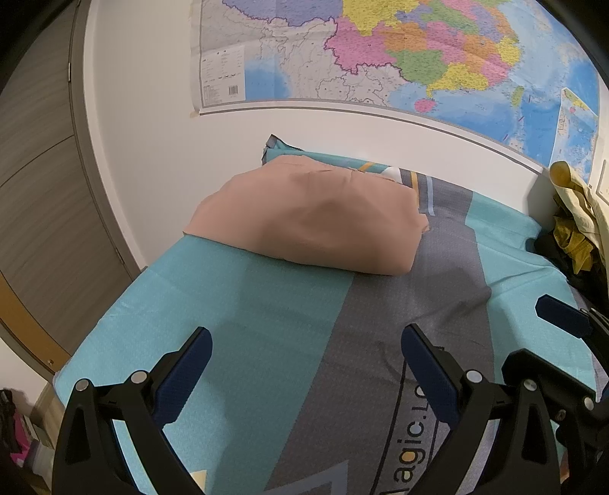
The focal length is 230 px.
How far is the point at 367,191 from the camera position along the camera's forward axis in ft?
0.889

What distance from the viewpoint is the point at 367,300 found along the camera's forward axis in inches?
8.30

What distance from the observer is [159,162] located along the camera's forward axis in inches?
24.41

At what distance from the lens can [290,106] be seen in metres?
0.385

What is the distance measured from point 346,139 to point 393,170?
0.101 m

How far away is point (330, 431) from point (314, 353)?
6.2 centimetres

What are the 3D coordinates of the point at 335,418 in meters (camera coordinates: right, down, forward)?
(0.021, 0.106, 0.131)

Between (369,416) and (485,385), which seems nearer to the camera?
(485,385)

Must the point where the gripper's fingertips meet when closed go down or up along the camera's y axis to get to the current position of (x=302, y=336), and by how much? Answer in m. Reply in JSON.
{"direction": "down", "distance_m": 0.026}

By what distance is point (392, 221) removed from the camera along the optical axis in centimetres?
23.6

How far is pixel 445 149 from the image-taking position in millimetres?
317

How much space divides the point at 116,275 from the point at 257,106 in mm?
1090

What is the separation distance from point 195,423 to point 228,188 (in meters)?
0.295

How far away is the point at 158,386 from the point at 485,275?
0.337 meters

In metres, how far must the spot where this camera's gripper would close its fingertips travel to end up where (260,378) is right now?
0.063

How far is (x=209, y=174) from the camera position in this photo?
570mm

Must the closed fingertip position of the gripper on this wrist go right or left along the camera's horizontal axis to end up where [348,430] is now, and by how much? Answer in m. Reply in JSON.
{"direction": "right", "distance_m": 0.029}

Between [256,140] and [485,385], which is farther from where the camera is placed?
[256,140]

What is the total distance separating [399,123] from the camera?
0.328 meters

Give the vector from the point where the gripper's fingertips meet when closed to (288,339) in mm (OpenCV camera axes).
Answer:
(-12, 28, 48)

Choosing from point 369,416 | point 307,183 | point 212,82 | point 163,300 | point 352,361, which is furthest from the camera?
point 212,82

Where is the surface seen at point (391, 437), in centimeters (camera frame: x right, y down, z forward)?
(5.9, 12.0, 11.8)

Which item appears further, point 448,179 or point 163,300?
point 448,179

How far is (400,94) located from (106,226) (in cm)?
125.1

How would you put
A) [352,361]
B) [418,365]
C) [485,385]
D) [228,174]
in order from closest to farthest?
[485,385] < [418,365] < [352,361] < [228,174]

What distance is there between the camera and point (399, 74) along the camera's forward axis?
0.271m

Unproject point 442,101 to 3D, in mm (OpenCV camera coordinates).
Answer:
(224, -257, 268)
